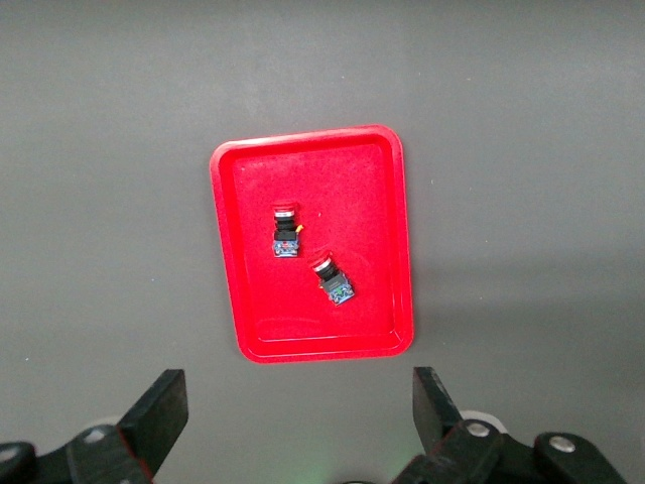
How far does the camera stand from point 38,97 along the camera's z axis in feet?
1.860

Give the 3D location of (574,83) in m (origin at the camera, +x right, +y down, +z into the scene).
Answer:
(0.330, -0.216, 0.512)

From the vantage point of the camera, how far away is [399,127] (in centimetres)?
54.0

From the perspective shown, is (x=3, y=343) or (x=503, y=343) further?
(x=3, y=343)

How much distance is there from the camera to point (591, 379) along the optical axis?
1.951 ft

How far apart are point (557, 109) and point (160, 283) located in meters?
0.629

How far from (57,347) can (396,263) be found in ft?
1.898

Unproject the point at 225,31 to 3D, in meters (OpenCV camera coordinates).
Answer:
(-0.137, -0.293, 0.530)

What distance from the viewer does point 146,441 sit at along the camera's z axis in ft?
0.388

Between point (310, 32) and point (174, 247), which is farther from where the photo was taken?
point (174, 247)

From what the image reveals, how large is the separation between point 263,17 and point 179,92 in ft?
0.508

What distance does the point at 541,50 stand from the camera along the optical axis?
50.7 cm

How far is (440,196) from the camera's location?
0.556m

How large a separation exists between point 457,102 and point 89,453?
0.550 meters

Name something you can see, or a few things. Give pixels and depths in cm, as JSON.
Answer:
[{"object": "buttons", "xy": [285, 231], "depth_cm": 55.3}, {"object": "tray", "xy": [227, 249], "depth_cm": 57.1}]

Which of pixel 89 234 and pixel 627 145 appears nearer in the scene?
pixel 627 145

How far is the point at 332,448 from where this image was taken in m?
0.653

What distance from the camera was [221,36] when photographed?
0.532 meters
